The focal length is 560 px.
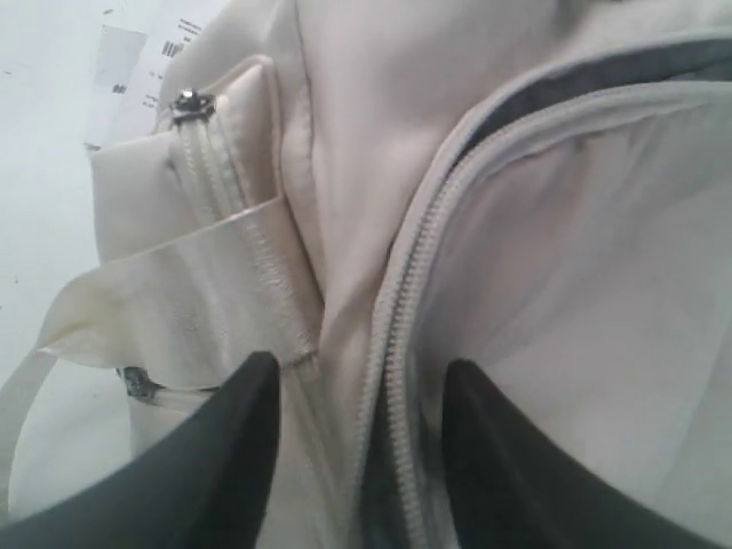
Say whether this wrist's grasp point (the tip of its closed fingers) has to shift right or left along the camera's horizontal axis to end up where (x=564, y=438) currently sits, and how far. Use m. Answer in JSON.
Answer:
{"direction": "right", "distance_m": 0.044}

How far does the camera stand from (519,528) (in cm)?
7.1

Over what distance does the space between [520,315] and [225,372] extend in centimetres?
6.8

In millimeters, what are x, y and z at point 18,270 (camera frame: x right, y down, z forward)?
(-152, 9, 251)

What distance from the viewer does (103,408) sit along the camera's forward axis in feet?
0.787

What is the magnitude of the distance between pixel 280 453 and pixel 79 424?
154mm

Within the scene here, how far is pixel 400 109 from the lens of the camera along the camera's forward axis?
11.5cm

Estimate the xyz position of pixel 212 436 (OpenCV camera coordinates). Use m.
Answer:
(-0.022, 0.027, 0.083)

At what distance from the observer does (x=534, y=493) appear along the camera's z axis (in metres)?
0.072

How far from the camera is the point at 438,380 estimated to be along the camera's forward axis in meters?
0.117

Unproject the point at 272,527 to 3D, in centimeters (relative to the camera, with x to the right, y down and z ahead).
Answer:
(-2.0, 6.2, 12.7)

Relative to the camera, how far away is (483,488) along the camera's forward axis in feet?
0.294

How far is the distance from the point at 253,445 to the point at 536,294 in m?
0.066

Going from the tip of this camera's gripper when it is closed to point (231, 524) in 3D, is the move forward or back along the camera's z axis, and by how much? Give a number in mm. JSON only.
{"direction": "back", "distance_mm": 39}

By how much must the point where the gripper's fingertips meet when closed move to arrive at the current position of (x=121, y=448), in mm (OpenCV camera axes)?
(-101, 51, 117)

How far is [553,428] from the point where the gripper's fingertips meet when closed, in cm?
4.2

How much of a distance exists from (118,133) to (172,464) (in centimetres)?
24.2

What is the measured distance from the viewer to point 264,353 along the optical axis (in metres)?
0.114

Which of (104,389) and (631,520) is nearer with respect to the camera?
(631,520)

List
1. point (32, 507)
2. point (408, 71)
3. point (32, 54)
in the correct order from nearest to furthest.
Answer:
point (408, 71)
point (32, 507)
point (32, 54)

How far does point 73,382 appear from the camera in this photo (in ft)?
0.785

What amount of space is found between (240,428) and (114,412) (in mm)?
182

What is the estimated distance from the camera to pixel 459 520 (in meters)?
0.103

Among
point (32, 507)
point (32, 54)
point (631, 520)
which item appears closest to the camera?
point (631, 520)

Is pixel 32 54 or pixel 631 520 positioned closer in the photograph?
pixel 631 520

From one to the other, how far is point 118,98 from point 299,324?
0.710 feet

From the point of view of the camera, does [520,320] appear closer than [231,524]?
No
